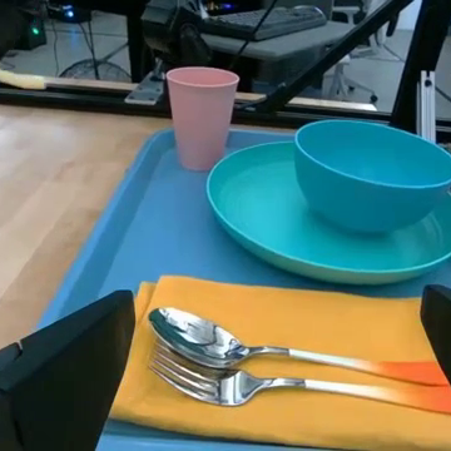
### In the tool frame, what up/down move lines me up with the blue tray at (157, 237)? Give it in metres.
0.084 down

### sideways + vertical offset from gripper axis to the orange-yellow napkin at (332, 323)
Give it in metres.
0.059 right / 0.111 down

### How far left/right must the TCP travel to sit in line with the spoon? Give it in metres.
0.042 left

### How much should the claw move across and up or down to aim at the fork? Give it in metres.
0.018 left / 0.120 down

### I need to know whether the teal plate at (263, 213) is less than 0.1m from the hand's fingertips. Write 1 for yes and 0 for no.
0

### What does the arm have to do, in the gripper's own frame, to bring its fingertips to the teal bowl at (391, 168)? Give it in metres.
0.157 right / 0.032 down / 0.342 forward

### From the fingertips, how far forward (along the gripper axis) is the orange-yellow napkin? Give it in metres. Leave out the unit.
0.160

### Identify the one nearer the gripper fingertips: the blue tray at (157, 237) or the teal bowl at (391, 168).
blue tray

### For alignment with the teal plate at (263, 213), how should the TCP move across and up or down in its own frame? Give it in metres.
0.016 right / 0.073 down

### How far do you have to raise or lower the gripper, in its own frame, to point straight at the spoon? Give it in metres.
0.098 down

